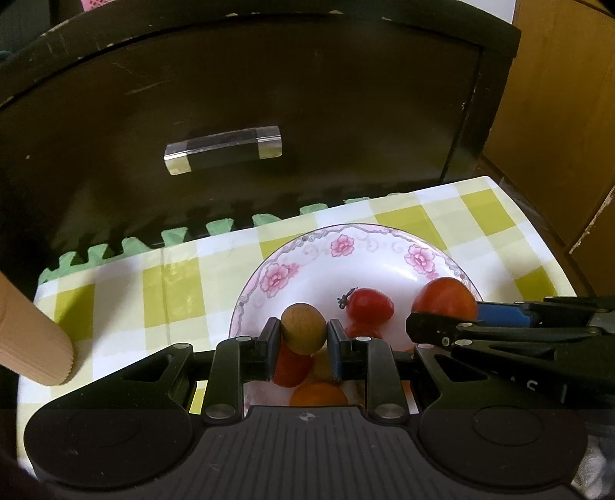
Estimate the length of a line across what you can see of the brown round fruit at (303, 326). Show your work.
Real span ≈ 2.8 cm
Edges: (302, 303), (305, 354)
Apparent span = √((305 - 302)² + (354 - 303)²) = 51 px
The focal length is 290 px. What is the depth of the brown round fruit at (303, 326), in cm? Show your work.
Depth = focal length · real span / apparent span = 290 · 2.8 / 51 = 15.9 cm
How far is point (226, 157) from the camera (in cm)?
20.4
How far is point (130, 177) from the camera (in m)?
0.207
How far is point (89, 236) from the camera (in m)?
0.237
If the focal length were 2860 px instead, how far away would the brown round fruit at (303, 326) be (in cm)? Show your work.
Depth = focal length · real span / apparent span = 2860 · 2.8 / 51 = 157.0 cm
